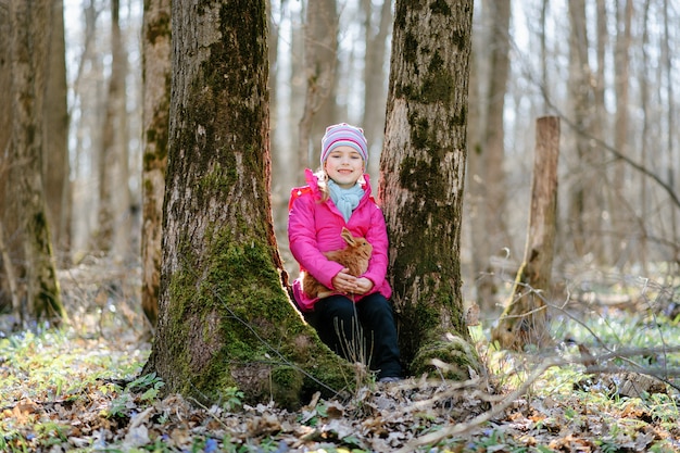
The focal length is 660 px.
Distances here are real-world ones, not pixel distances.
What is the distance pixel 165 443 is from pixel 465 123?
2.95 metres

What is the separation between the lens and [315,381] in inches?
156

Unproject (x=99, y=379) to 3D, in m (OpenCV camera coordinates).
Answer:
(-1.69, 1.07, 4.65)

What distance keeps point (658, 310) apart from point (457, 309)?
15.3ft

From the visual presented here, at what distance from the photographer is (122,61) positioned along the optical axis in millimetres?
16562

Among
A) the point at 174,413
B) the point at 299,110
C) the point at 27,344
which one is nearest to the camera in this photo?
the point at 174,413

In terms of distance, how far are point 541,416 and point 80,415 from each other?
9.04 ft

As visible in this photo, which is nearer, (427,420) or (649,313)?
(427,420)

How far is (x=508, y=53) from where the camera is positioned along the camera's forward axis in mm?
12500

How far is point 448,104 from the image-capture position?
15.4ft

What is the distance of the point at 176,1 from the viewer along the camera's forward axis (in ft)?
14.4

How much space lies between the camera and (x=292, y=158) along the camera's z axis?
26.7 metres

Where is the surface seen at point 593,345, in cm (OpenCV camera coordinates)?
(258, 122, 675)

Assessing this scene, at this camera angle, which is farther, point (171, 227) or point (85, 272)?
point (85, 272)

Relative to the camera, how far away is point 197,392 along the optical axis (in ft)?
12.8

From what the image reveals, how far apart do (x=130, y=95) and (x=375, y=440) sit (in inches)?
917

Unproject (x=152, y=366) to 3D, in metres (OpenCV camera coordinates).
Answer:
(-1.24, 0.93, 4.38)

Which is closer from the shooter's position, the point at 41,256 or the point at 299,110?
the point at 41,256

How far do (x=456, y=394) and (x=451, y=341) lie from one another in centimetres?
53

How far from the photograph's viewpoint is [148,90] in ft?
22.1

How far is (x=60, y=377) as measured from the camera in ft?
15.7

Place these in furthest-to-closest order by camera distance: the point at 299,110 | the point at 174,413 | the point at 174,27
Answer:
the point at 299,110 > the point at 174,27 > the point at 174,413

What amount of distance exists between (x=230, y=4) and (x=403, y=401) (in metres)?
2.70
